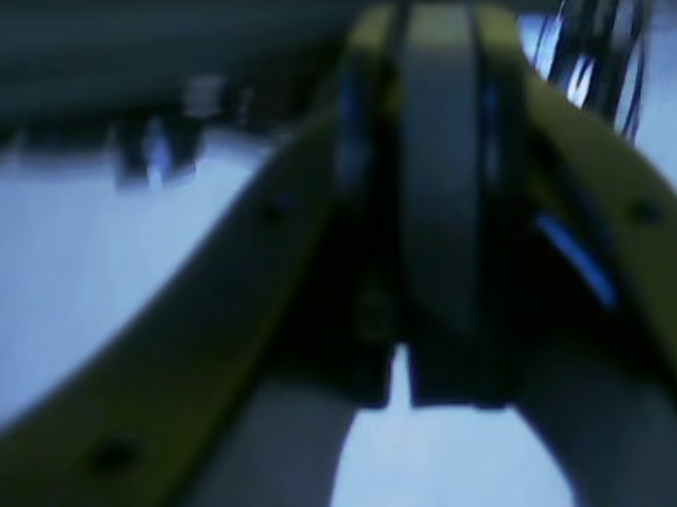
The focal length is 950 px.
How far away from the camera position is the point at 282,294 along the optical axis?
77mm

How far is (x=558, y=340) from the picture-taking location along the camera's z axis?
0.303 feet

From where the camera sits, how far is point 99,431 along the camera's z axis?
0.210ft

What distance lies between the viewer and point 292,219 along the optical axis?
8.6 cm

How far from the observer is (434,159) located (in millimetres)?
90

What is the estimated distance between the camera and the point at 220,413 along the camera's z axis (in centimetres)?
6.5

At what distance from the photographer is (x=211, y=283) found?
79mm

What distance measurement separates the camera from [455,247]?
0.092 meters
